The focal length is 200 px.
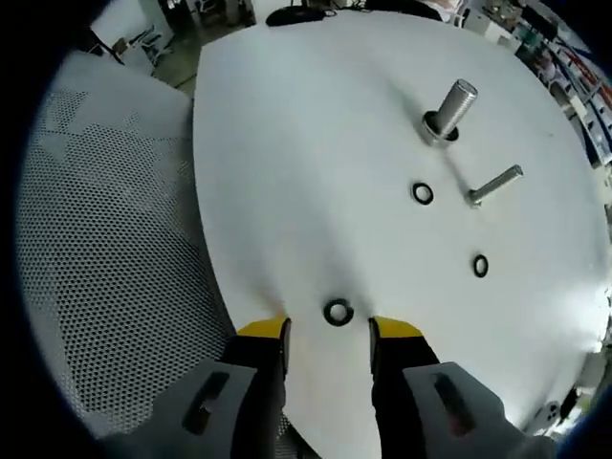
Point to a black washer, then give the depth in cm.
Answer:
[338,313], 12.3 cm

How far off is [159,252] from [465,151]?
0.292 m

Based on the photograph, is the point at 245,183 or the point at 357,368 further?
the point at 245,183

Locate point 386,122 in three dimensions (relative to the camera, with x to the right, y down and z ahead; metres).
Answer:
(0.057, -0.094, 0.155)

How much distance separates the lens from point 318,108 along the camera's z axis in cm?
15.9

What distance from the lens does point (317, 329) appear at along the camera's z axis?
0.396 ft

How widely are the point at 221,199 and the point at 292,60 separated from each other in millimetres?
191

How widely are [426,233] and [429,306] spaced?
0.053 meters

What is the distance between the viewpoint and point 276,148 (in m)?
0.149

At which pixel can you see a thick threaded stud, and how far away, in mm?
(449, 112), 111 mm

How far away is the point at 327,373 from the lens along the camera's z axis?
11.3cm

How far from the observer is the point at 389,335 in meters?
0.084

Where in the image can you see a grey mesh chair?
[104, 239]

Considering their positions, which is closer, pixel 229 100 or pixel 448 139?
pixel 448 139

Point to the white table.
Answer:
[306,143]

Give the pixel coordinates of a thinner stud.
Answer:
[495,185]

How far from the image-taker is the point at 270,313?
4.85 inches

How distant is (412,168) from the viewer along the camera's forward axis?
0.473 ft

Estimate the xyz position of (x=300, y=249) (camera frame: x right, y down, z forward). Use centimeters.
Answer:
(-1.4, 1.3, 13.2)

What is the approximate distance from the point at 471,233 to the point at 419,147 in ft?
0.277

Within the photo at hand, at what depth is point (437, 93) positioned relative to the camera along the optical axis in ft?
0.550
